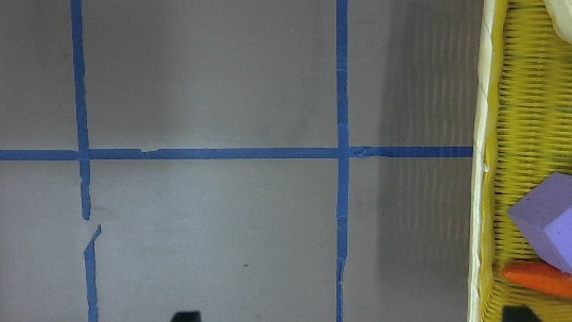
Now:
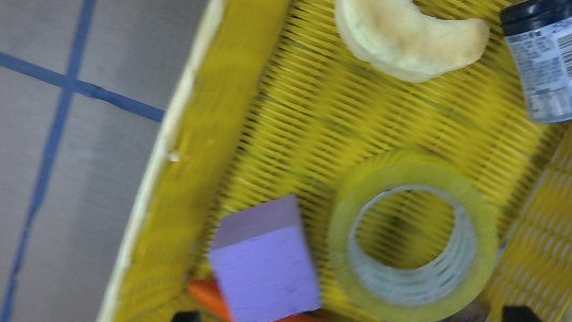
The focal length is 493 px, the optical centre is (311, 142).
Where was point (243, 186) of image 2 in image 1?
[512, 181]
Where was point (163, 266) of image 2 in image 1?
[485, 263]
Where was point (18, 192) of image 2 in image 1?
[323, 257]
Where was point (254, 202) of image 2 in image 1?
[525, 190]
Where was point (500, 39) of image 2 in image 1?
out of view
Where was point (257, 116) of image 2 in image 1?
[505, 122]
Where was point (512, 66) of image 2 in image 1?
out of view
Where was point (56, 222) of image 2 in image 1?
[361, 269]
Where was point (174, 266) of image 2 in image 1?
[487, 262]
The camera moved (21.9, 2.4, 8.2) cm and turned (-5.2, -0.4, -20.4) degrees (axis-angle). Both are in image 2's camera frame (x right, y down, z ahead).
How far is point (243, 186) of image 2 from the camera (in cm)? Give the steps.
Same point in image 1: (512, 181)
Lens distortion: small
With the camera's turn undone = (512, 181) rotated by (5.2, 0.4, 20.4) degrees = (496, 205)
Disparity in x = 496 - 243 = 253 px
Pixels from centre = 496 - 311 = 185 px
Depth = (focal length * move right - pixels from centre * move ahead) / disparity = (493 * 21.9 - 185 * 8.2) / 253 = (10796.7 - 1517) / 253 = 9279.7 / 253 = 36.7 cm
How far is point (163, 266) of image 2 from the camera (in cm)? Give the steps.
Same point in image 1: (485, 263)
Lens distortion: small
With the camera's turn undone = (485, 263) rotated by (5.2, 0.4, 20.4) degrees = (441, 270)
Disparity in x = 441 - 163 = 278 px
Pixels from centre = 441 - 311 = 130 px
Depth = (focal length * move right - pixels from centre * move ahead) / disparity = (493 * 21.9 - 130 * 8.2) / 278 = (10796.7 - 1066) / 278 = 9730.7 / 278 = 35.0 cm
